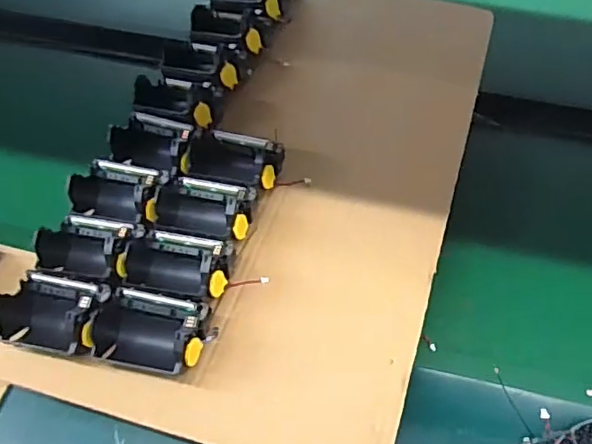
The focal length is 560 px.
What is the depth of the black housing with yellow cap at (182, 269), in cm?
42.0
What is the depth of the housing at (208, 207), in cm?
45.0
